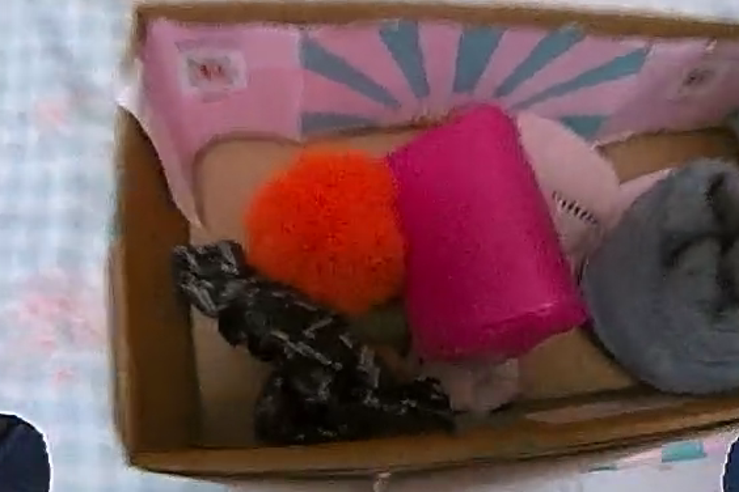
### Coming at the grey sock at (691, 284) from the same side as the magenta roll: is that the right or left in the camera image?
Left

### To keep a tool well away from the magenta roll, on which side of the grey sock at (691, 284) should it wait, right or left in the image?
Right

